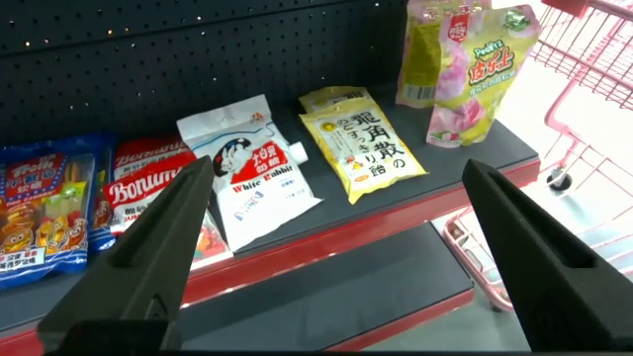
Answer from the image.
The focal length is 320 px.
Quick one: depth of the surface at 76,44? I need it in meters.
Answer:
0.431 meters
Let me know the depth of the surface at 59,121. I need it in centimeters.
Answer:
49.0 centimeters
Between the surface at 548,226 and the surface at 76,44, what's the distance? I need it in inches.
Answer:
21.6 inches
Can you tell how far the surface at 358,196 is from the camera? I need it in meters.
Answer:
0.456 meters
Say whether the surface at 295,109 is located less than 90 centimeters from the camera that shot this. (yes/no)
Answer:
Yes
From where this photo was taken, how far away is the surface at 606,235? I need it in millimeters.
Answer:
1046 millimeters
